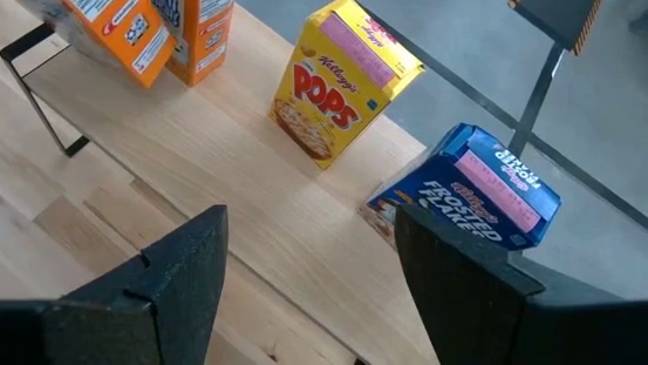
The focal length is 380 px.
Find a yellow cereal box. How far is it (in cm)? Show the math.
Location: (352, 67)
Opposite edges: (298, 42), (374, 118)
Size in the image = √((374 - 298)² + (118 - 42)²) = 107 px
Physical size ≈ 7.2 cm
Distance = focal length × physical size / size in the image = 380 × 7.2 / 107 = 25.6 cm
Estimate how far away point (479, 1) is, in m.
2.189
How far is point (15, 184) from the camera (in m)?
0.402
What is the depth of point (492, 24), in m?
2.132
